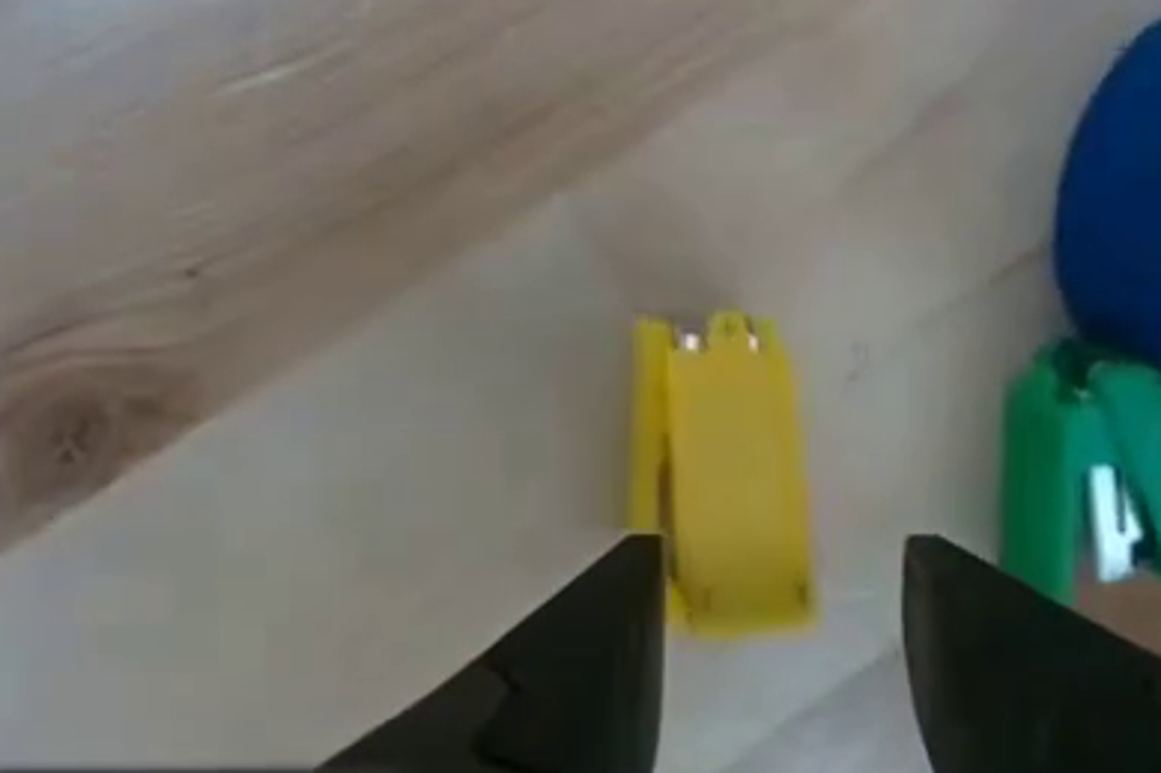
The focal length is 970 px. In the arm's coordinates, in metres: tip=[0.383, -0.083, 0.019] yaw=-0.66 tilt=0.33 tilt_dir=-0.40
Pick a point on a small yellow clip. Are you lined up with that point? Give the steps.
Small yellow clip: at (723, 470)
Going straight down, the gripper lands at: (777, 561)
Gap right in the image ≈ -0.004 m
Gap up in the image ≈ 0.011 m
Image right, in the arm's axes = (cos(yaw), sin(yaw)) = (cos(-0.66), sin(-0.66)) = (0.790, -0.613)
Image up, in the arm's axes = (-sin(yaw), cos(yaw)) = (0.613, 0.790)
Move = gap right * image right + gap up * image up = -0.004 * (0.790, -0.613) + 0.011 * (0.613, 0.790) = (0.004, 0.011) m
Target = tip + move = (0.383, -0.083) + (0.004, 0.011) = (0.387, -0.072) m
Distance to move = sqrt(0.004^2 + 0.011^2) = 0.012 m
Lined up (within 0.02 m)? 0.012 < 0.02, so yes
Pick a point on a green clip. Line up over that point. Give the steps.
Green clip: at (1105, 476)
Going straight down, the gripper lands at: (777, 561)
Gap right in the image ≈ 0.055 m
Gap up in the image ≈ 0.001 m
Image right, in the arm's axes = (cos(yaw), sin(yaw)) = (cos(-0.66), sin(-0.66)) = (0.790, -0.613)
Image up, in the arm's axes = (-sin(yaw), cos(yaw)) = (0.613, 0.790)
Move = gap right * image right + gap up * image up = 0.055 * (0.790, -0.613) + 0.001 * (0.613, 0.790) = (0.044, -0.033) m
Target = tip + move = (0.383, -0.083) + (0.044, -0.033) = (0.427, -0.116) m
Distance to move = sqrt(0.044^2 + (-0.033)^2) = 0.055 m
Lined up to begin with (within 0.02 m)? 0.055 >= 0.02, so no
